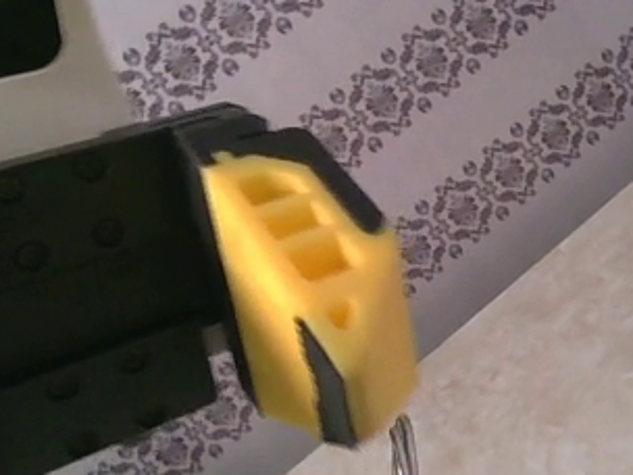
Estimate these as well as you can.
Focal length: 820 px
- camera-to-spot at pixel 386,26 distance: 74.4 cm
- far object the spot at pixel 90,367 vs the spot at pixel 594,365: the spot at pixel 594,365
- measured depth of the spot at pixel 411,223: 78.4 cm
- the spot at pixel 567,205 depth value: 80.5 cm
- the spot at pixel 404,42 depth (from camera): 74.9 cm
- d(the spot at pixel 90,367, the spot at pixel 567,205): 69.3 cm
